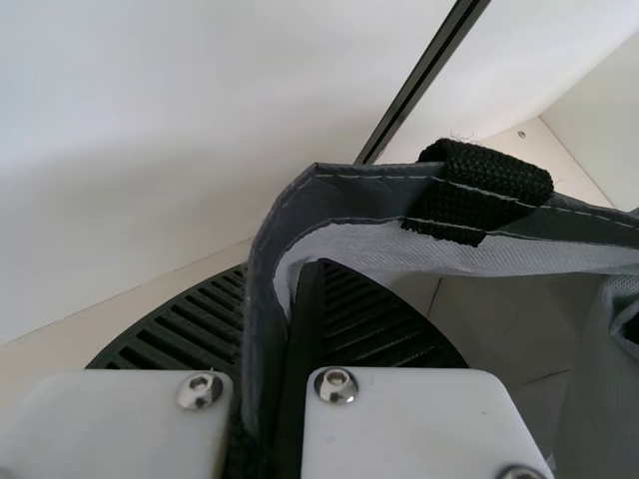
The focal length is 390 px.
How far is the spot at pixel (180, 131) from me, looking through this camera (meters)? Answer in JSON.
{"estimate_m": 0.219}
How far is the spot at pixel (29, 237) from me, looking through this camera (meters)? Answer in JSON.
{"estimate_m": 0.226}
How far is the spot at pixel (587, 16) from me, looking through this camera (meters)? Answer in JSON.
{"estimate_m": 0.407}
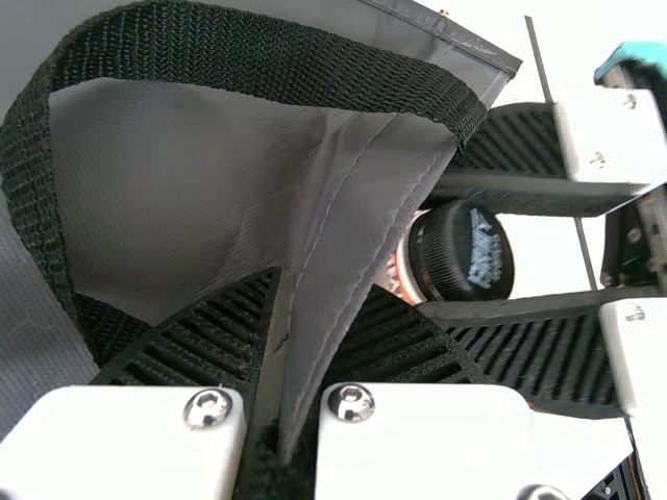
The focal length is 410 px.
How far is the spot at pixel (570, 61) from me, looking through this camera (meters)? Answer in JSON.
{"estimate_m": 0.571}
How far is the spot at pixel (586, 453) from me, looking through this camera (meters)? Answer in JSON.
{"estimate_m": 0.474}
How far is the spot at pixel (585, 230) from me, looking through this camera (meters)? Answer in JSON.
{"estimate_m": 0.537}
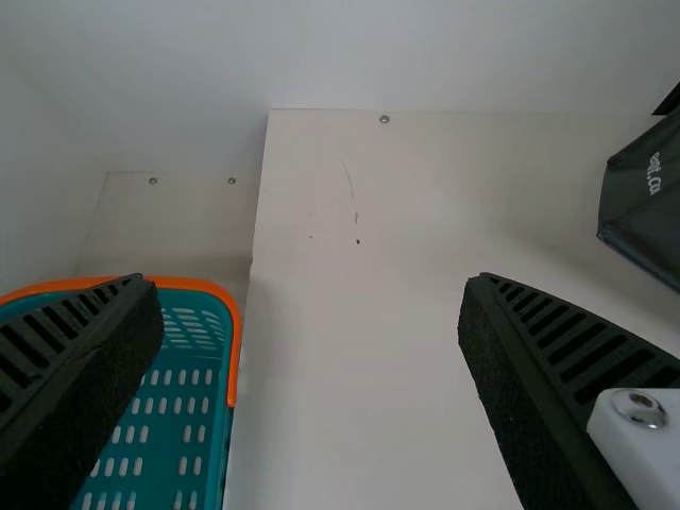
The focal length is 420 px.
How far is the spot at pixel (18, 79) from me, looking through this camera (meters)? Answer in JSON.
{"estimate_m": 0.555}
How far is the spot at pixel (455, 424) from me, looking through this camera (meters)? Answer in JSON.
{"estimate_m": 0.417}
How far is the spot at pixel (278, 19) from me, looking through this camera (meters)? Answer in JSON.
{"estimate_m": 0.493}
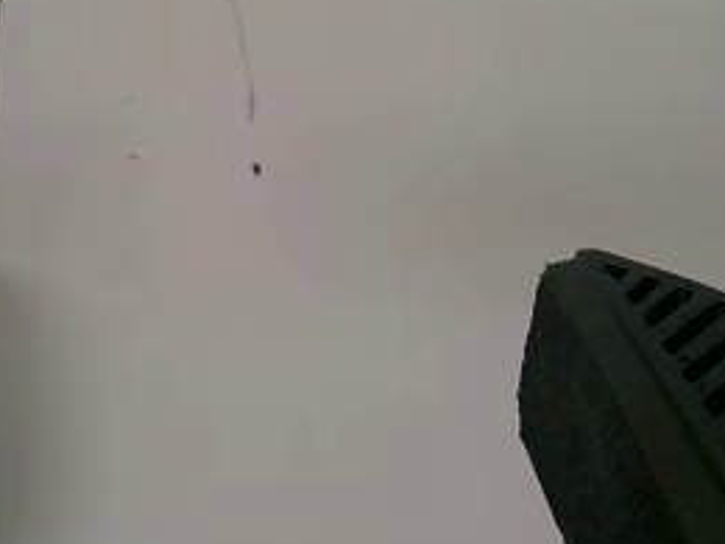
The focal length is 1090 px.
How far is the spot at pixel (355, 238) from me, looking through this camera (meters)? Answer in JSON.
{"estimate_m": 0.502}
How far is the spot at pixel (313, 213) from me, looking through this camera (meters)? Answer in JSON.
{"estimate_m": 0.504}
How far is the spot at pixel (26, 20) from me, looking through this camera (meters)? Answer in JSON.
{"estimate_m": 0.526}
